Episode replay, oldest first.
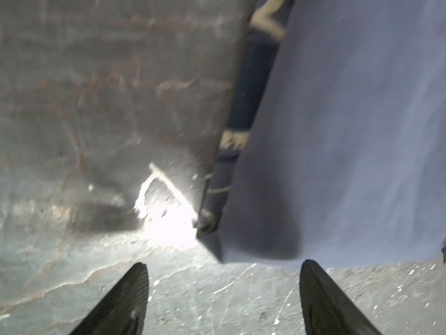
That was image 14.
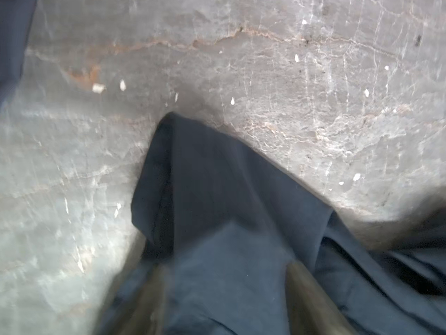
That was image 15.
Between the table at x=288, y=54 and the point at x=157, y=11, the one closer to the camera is the point at x=157, y=11.
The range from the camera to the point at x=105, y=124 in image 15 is 146 mm.
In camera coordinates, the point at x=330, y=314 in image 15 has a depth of 69 mm.
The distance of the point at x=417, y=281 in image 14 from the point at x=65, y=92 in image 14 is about 325 mm.
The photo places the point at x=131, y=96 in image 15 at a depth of 146 mm.
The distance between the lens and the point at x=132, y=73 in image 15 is 142 mm.
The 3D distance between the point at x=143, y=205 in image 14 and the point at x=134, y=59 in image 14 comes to 57 mm.
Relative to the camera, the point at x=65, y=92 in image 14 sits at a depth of 81 mm.
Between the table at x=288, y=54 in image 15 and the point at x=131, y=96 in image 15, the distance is 114 mm.
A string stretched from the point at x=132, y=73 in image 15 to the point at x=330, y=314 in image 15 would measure 147 mm.
